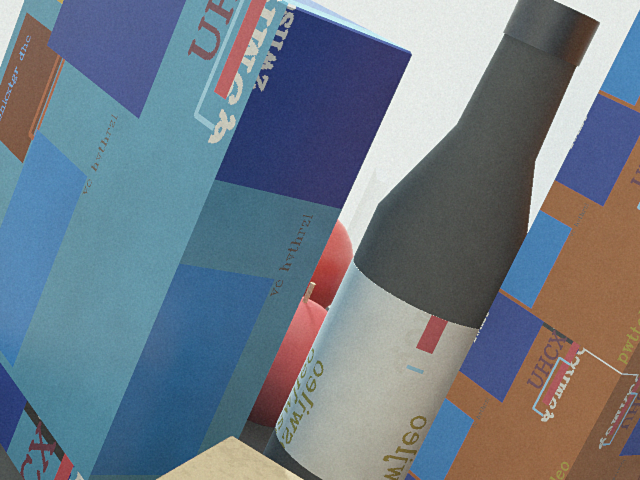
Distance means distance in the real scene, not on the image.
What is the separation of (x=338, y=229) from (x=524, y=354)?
300 mm

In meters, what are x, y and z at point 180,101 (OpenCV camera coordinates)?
(-0.046, -0.046, 0.367)

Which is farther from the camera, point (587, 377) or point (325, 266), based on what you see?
point (325, 266)

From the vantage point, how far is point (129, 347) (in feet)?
1.21

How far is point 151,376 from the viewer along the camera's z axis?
369 millimetres

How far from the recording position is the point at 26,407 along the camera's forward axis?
0.41 meters

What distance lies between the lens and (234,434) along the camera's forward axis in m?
0.41

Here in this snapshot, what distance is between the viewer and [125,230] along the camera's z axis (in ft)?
1.25

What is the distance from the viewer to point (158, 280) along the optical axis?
1.185ft

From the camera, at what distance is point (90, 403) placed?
0.38m

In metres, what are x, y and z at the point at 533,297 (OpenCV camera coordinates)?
(0.074, 0.020, 0.386)

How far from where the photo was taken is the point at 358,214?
11.582ft

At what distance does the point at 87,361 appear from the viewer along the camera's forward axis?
38.5 cm

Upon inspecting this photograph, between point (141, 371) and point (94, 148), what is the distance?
0.09m

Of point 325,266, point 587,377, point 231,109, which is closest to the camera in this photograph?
point 231,109

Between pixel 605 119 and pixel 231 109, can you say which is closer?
pixel 231 109

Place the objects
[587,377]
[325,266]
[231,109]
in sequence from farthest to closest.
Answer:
[325,266], [587,377], [231,109]

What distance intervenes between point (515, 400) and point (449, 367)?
0.096 feet

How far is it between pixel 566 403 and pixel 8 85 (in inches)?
10.10

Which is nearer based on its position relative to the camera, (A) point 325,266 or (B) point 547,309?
(B) point 547,309

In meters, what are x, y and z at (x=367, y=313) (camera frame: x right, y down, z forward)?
(0.017, 0.027, 0.403)

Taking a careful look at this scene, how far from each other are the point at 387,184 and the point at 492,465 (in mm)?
3059

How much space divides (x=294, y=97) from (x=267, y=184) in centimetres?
3.0
